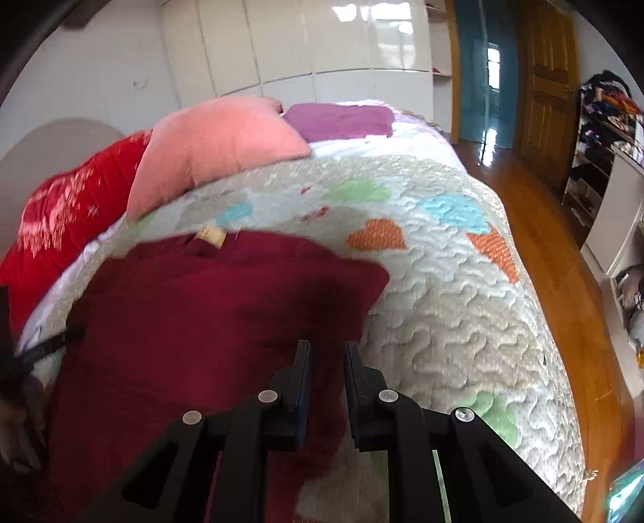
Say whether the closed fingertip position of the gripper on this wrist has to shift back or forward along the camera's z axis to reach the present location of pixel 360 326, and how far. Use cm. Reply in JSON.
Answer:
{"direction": "forward", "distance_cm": 3.3}

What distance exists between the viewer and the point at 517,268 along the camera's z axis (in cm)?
21.7

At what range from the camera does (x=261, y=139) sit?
0.409 metres

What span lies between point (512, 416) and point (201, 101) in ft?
8.341

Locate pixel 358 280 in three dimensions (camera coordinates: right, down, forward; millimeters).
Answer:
(26, -4, 181)

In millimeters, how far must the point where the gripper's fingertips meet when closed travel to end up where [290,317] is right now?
52

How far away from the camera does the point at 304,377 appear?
3.45 inches

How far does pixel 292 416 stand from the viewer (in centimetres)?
7.1

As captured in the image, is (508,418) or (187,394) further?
(187,394)

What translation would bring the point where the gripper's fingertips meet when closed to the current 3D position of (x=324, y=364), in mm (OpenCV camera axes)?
(-1, 12, 19)

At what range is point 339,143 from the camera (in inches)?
19.98

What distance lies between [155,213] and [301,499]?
527 mm

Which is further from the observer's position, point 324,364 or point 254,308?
point 254,308

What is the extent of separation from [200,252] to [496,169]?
2.344 metres

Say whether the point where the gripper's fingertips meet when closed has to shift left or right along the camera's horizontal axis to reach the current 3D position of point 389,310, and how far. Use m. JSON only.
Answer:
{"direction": "right", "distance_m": 0.051}

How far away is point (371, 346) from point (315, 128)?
2.017ft

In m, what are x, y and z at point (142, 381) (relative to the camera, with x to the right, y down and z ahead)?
(-0.153, 0.081, 0.157)

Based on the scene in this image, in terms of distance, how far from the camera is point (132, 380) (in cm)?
15.8

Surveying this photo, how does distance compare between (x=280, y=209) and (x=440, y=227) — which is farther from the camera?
(x=280, y=209)

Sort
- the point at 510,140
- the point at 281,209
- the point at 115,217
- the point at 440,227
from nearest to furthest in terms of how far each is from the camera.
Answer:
the point at 440,227, the point at 281,209, the point at 115,217, the point at 510,140

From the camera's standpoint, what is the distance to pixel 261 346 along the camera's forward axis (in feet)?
0.537

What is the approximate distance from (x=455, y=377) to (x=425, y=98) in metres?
1.978

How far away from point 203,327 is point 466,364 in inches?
7.85

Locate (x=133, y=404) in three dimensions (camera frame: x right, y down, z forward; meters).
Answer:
(-0.161, 0.101, 0.147)

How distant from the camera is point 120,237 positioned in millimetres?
402

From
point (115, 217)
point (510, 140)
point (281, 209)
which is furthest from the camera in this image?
point (510, 140)

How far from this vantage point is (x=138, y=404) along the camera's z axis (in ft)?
0.483
